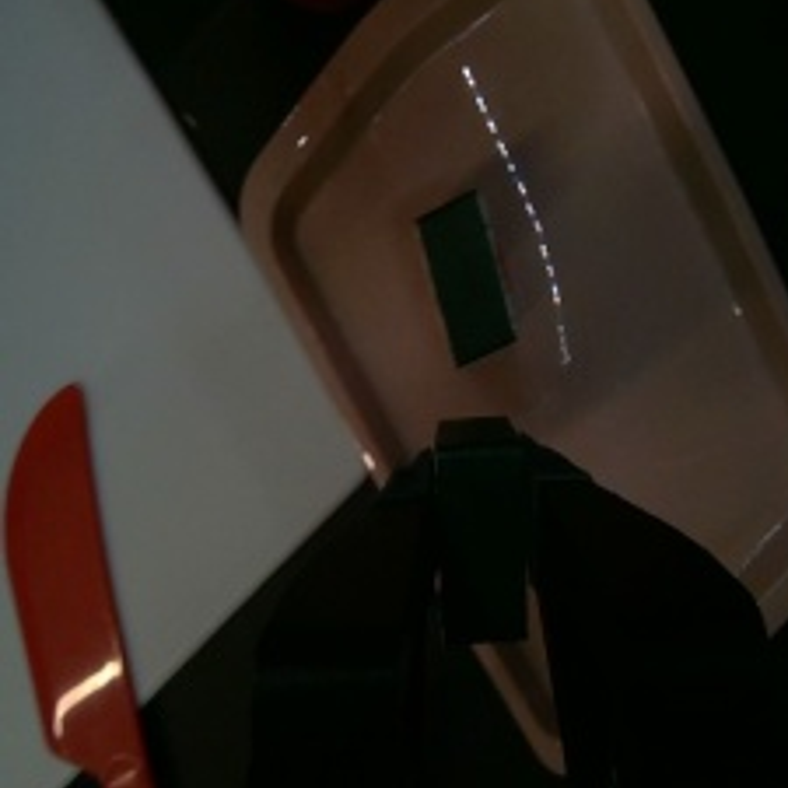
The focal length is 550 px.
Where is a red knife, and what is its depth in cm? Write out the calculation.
Location: (82, 628)
Endpoints: (27, 638), (116, 621)
Size in pixels = sqrt((116 - 27)^2 + (638 - 621)^2) = 91 px
Real size ≈ 3.6 cm
Depth = focal length * real size / size in pixels = 550 * 3.6 / 91 = 21.8 cm
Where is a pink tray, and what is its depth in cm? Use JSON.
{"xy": [698, 348], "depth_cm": 20.1}
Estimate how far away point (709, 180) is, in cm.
18.7
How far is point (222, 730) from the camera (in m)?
0.22
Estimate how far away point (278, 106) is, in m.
0.19
